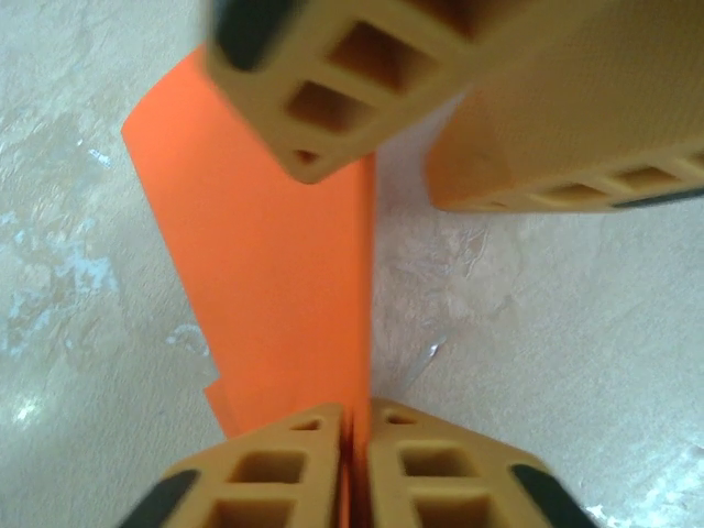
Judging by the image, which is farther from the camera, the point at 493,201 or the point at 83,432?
the point at 83,432

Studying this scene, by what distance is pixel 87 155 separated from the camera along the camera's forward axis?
0.503 ft

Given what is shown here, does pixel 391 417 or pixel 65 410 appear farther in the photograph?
pixel 65 410

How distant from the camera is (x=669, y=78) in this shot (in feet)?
0.184

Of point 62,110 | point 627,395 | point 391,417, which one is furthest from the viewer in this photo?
point 62,110

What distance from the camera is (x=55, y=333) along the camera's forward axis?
0.434ft

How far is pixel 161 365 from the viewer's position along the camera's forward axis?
12.5 cm

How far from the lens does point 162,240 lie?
0.453ft

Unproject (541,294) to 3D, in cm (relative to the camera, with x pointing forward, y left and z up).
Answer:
(11.7, -5.3, -0.9)

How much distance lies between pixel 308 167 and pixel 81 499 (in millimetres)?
114

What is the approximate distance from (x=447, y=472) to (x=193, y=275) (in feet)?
0.306

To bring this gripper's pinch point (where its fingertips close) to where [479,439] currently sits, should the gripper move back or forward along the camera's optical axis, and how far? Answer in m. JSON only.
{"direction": "back", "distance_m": 0.022}

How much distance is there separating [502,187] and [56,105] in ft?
0.561

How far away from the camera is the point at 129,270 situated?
0.136 metres

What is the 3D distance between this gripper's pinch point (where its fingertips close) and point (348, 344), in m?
0.025

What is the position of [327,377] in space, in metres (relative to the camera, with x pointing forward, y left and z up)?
(0.115, 0.005, -0.031)

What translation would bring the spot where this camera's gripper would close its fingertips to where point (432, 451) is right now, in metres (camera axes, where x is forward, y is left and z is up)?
(-0.022, -0.013, 0.002)

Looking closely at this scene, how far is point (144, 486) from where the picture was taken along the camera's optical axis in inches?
4.50

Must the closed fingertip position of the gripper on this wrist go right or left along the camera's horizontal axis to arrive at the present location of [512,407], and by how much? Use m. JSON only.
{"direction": "right", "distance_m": 0.041}

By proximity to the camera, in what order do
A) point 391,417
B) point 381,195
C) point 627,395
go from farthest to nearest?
point 381,195 → point 627,395 → point 391,417

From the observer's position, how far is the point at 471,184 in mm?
84

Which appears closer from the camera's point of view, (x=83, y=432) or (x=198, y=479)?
(x=198, y=479)

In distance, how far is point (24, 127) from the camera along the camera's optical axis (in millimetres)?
162

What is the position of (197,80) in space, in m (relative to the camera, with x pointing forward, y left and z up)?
(0.155, 0.055, 0.066)

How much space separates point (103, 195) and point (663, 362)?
176 mm

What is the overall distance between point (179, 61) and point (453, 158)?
125mm
